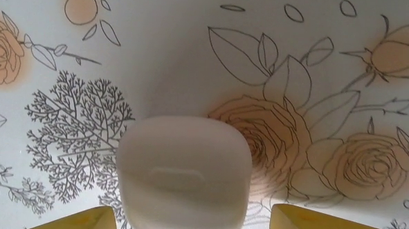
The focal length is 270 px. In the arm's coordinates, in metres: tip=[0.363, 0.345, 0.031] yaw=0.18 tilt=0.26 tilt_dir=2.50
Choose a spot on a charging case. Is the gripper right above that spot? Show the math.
Charging case: pixel (184, 173)
Where the gripper would land: (193, 217)
Offset right in the image ≈ -0.003 m
Offset up in the image ≈ 0.018 m
Image right, in the arm's axes = (cos(yaw), sin(yaw)) = (cos(0.18), sin(0.18)) = (0.984, 0.179)
Image up, in the arm's axes = (-sin(yaw), cos(yaw)) = (-0.179, 0.984)
Move = offset right × image right + offset up × image up = -0.003 × (0.984, 0.179) + 0.018 × (-0.179, 0.984) = (-0.006, 0.017) m
Goal = tip + move = (0.363, 0.345) + (-0.006, 0.017) = (0.357, 0.362) m
Length of the move = √((-0.006)² + 0.017²) = 0.018 m
Lined up (within 0.02 m)? 0.018 < 0.02, so yes
